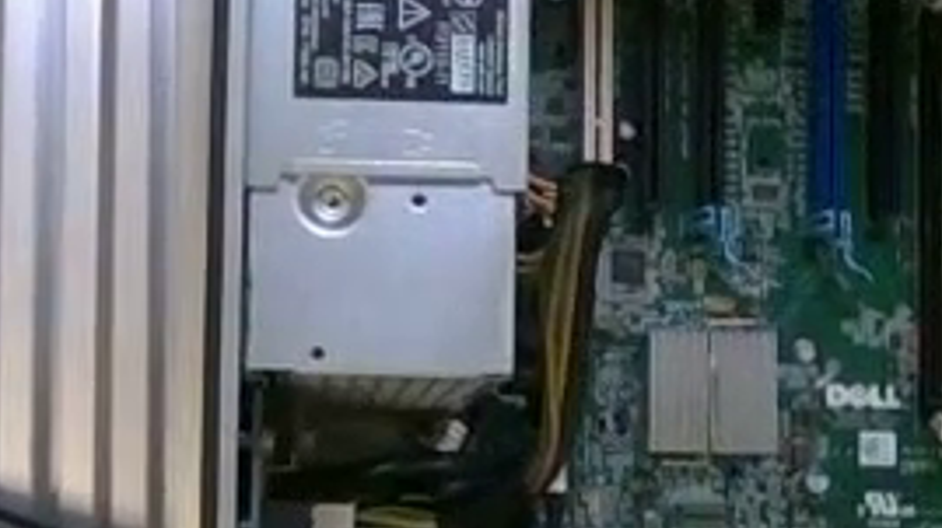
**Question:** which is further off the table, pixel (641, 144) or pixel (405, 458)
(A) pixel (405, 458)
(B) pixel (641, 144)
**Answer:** (A)

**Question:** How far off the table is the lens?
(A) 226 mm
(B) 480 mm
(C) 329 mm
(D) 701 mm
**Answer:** (B)

